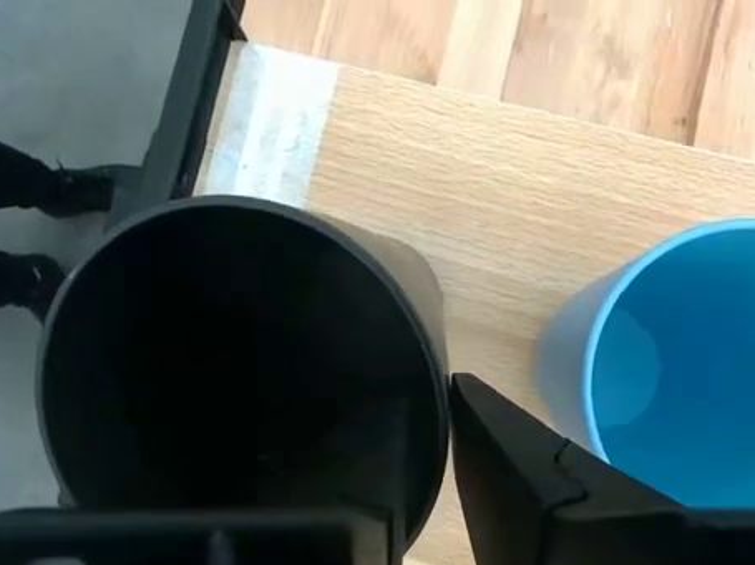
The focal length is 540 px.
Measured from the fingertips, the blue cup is 12.5 cm away.
